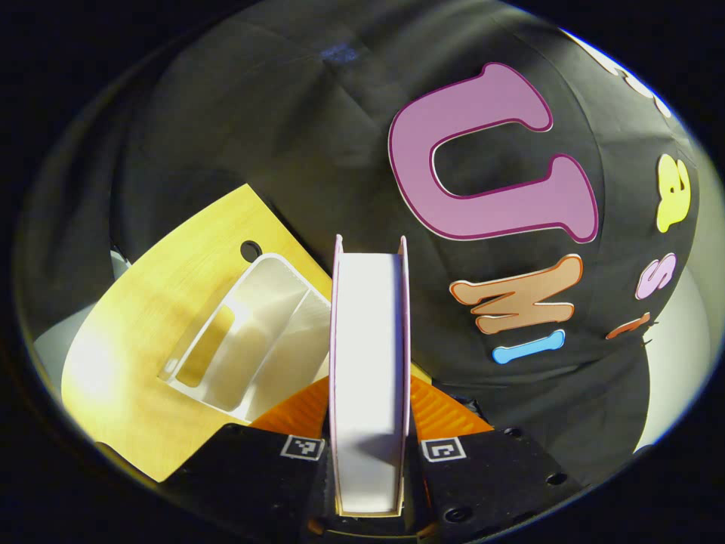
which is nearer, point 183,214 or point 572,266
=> point 572,266
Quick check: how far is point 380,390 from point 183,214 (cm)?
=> 64.0 cm
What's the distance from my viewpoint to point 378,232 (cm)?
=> 45.9 cm
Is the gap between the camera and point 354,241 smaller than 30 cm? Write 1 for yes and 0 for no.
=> 0
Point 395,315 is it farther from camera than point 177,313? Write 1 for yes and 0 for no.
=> 0
